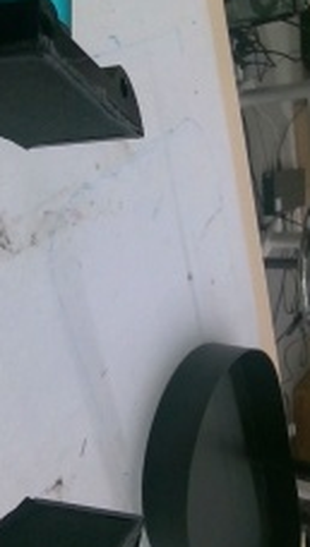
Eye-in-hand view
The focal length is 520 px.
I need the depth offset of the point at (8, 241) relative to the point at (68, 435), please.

-3.7 cm

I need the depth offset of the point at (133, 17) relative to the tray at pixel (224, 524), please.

-13.2 cm

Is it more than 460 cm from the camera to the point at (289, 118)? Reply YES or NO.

NO

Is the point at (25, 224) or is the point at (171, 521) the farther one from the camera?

the point at (171, 521)

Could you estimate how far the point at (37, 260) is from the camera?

22.5 cm

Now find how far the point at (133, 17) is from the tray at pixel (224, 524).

36.5 cm

